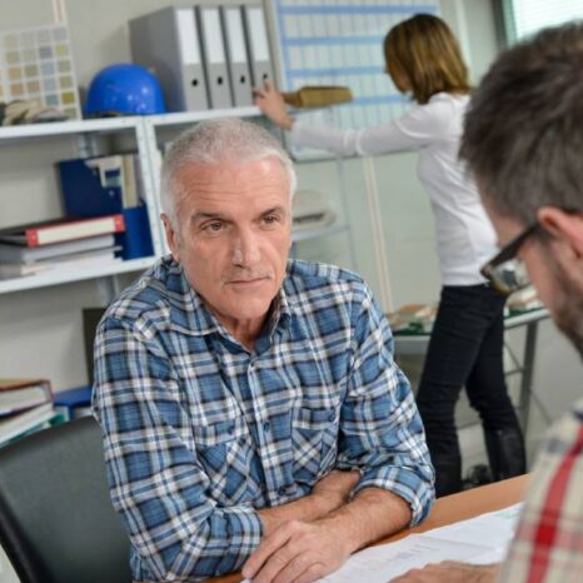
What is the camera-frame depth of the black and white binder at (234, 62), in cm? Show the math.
Opposite edges: (229, 6), (244, 106)
Real size across the view ≈ 32.3 cm
Apparent size = √((244 - 229)² + (106 - 6)²) = 101 px
Focal length ≈ 1160 px
Distance = focal length · real size / apparent size = 1160 · 32.3 / 101 = 371.0 cm
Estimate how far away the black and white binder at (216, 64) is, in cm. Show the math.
Opposite edges: (207, 7), (222, 108)
Real size across the view ≈ 32.5 cm
Apparent size = √((222 - 207)² + (108 - 7)²) = 102 px
Distance = focal length · real size / apparent size = 1160 · 32.5 / 102 = 369.6 cm
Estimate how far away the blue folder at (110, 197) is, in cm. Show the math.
Opposite edges: (107, 155), (123, 259)
Real size across the view ≈ 32.0 cm
Apparent size = √((123 - 107)² + (259 - 155)²) = 105 px
Distance = focal length · real size / apparent size = 1160 · 32.0 / 105 = 353.5 cm
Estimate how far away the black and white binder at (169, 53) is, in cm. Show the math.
Opposite edges: (160, 9), (176, 112)
Real size across the view ≈ 32.6 cm
Apparent size = √((176 - 160)² + (112 - 9)²) = 104 px
Distance = focal length · real size / apparent size = 1160 · 32.6 / 104 = 363.6 cm
